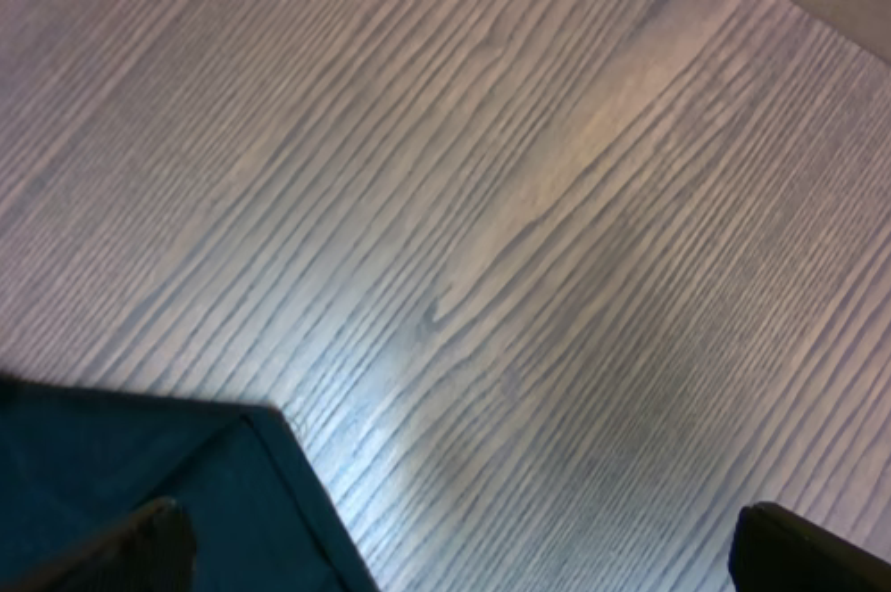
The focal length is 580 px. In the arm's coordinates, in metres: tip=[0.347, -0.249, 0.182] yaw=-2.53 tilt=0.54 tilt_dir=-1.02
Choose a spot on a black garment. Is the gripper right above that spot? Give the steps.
Black garment: at (33, 460)
Going straight down, the gripper lands at: (451, 433)
Error right in the image ≈ -0.202 m
Error up in the image ≈ -0.013 m
Image right, in the arm's axes = (cos(yaw), sin(yaw)) = (cos(-2.53), sin(-2.53)) = (-0.819, -0.574)
Image up, in the arm's axes = (-sin(yaw), cos(yaw)) = (0.574, -0.819)
Move = error right · image right + error up · image up = -0.202 · (-0.819, -0.574) + (-0.013) · (0.574, -0.819) = (0.158, 0.127) m
New position = tip + move = (0.347, -0.249) + (0.158, 0.127) = (0.505, -0.122) m
Distance to move = √(0.158² + 0.127²) = 0.203 m
Lined up (within 0.02 m)? 0.203 ≥ 0.02, so no
